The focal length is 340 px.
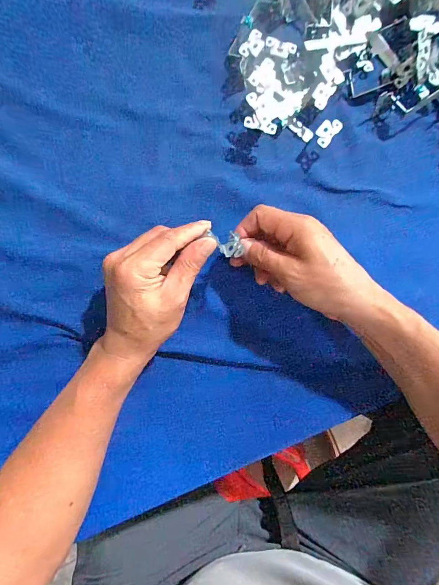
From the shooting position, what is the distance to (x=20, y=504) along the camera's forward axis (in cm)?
26.3

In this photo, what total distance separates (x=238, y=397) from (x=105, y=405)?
168 millimetres

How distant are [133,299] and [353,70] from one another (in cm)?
36.0

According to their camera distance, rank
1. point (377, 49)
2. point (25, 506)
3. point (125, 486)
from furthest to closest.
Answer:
point (377, 49), point (125, 486), point (25, 506)

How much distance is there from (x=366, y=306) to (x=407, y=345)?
0.051 meters

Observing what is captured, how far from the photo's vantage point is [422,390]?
31.3cm

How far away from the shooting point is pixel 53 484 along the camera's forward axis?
27.1 centimetres

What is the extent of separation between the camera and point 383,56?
0.388m

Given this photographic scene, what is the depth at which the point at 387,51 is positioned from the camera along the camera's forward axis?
1.260ft

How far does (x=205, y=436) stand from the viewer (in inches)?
15.42

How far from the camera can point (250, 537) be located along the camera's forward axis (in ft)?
1.449

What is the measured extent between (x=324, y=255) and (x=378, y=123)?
0.221m

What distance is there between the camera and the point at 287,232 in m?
0.289

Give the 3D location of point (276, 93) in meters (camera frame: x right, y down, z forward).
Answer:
(0.064, -0.223, 0.378)

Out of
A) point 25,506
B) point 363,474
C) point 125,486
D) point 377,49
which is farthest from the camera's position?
point 363,474

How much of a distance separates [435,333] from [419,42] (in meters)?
0.301

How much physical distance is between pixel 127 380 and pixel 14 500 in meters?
0.122

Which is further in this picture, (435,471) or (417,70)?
(435,471)

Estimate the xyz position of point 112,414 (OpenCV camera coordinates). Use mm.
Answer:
(-96, 109, 301)

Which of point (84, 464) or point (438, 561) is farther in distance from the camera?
point (438, 561)

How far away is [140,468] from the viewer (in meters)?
0.361

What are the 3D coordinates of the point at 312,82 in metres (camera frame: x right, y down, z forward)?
(0.100, -0.227, 0.362)
